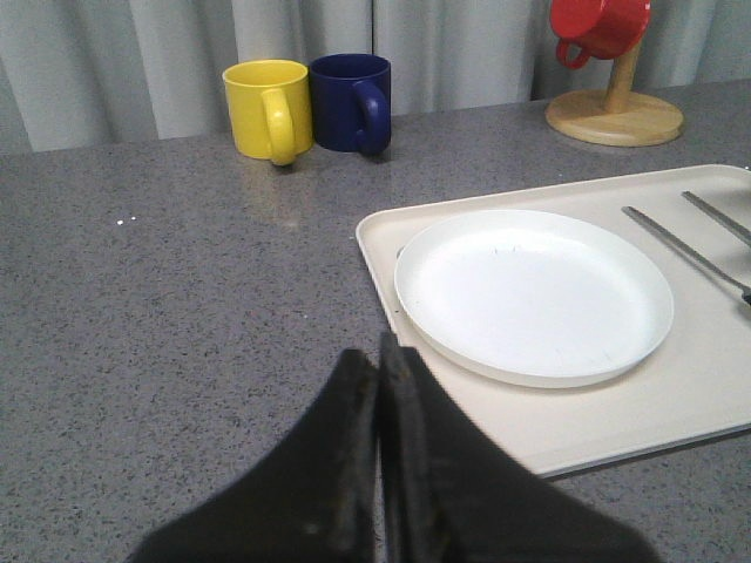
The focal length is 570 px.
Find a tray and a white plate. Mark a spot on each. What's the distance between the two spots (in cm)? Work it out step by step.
Tray: at (687, 395), depth ≈ 33.5 cm
White plate: at (530, 298), depth ≈ 40.6 cm
Offset in the image plane ≈ 8.7 cm
Depth offset = 40.6 − 33.5 = 7.1 cm
Distance = √(offset in the image plane² + depth offset²) = √(8.7² + 7.1²) = 11.2 cm
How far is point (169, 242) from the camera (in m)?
0.484
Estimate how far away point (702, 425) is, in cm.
31.8
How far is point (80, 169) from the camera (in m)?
0.605
